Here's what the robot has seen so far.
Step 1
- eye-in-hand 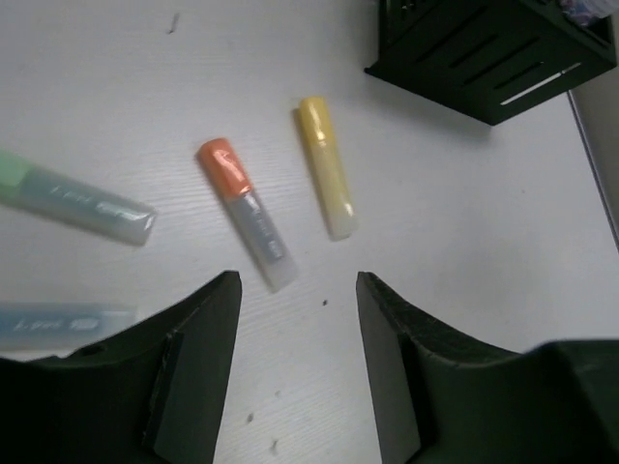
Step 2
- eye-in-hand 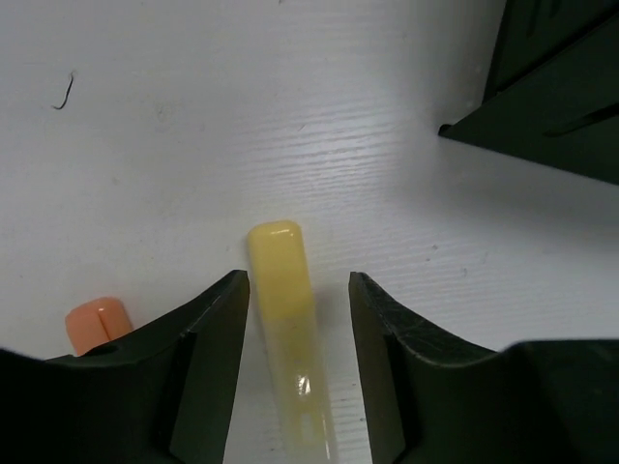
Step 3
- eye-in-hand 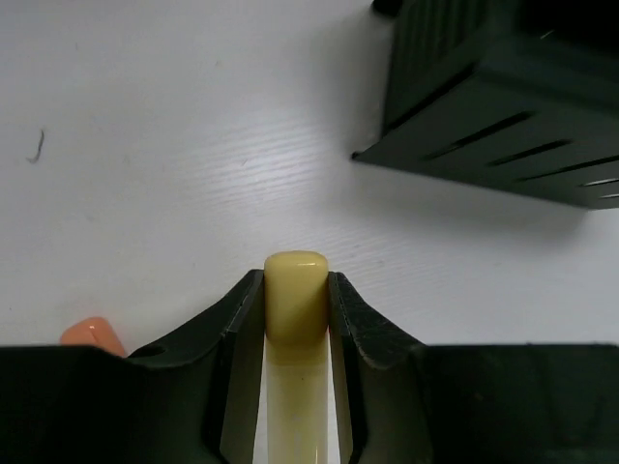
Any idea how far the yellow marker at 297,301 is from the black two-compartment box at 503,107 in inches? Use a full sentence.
The actual distance between the yellow marker at 297,301 and the black two-compartment box at 503,107 is close to 4.0 inches.
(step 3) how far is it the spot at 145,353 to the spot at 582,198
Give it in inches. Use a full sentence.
The vector from the spot at 145,353 to the spot at 582,198 has a length of 11.0 inches.
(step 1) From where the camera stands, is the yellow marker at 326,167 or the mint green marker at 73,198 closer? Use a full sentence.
Of the yellow marker at 326,167 and the mint green marker at 73,198, the camera is closer to the mint green marker.
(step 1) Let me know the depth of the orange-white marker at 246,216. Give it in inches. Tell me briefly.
The orange-white marker at 246,216 sits 10.9 inches from the camera.
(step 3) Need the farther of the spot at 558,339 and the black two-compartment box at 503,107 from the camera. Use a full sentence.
In terms of distance to the camera, between the spot at 558,339 and the black two-compartment box at 503,107 the larger belongs to the spot at 558,339.
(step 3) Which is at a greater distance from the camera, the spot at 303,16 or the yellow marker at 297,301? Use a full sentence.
Seen from the camera, of the spot at 303,16 and the yellow marker at 297,301 the further one is the spot at 303,16.
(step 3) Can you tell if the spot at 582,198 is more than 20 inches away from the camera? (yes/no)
no
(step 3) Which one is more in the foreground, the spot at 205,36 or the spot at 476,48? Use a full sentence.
Weighing the spot at 205,36 against the spot at 476,48 for camera distance, the nearer is the spot at 476,48.
